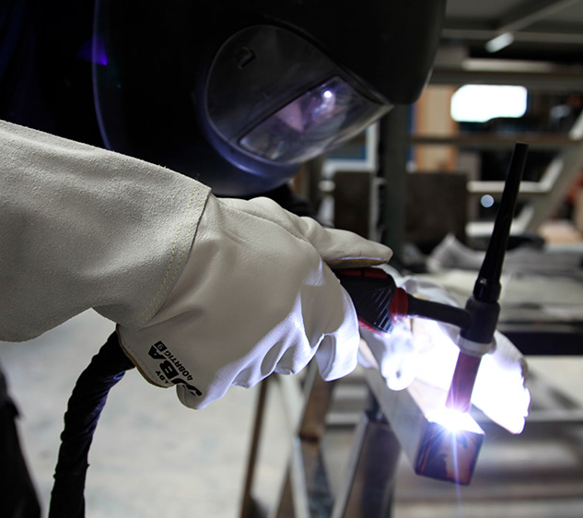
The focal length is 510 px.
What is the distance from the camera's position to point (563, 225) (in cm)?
550

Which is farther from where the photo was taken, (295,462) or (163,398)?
(163,398)

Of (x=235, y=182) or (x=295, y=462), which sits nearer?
(x=235, y=182)

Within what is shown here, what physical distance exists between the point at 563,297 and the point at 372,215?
0.52 m

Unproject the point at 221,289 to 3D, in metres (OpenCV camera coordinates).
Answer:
(-0.05, 0.02, 0.38)

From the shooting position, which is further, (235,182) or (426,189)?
(426,189)

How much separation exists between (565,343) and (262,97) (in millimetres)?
803

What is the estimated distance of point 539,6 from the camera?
66.2 inches

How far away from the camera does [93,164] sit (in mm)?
370

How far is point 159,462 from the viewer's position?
183cm

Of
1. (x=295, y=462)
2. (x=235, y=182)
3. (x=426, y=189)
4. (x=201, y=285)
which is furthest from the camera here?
(x=426, y=189)

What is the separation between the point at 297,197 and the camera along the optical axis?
0.92 meters

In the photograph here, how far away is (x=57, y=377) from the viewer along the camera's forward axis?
8.26 feet

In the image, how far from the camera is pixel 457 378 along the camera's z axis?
18.2 inches

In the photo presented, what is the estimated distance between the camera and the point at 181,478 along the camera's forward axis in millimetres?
1752

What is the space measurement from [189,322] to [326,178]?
2.56 m

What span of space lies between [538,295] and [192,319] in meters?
1.14

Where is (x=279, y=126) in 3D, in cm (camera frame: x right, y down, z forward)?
(-2, -18, 69)

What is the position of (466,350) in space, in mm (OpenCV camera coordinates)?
(154, 80, 455)

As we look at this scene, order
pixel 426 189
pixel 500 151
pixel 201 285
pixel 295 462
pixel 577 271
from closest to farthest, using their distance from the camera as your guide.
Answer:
pixel 201 285
pixel 295 462
pixel 577 271
pixel 426 189
pixel 500 151

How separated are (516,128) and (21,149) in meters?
6.66

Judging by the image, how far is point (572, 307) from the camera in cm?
119

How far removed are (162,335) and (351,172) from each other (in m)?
1.33
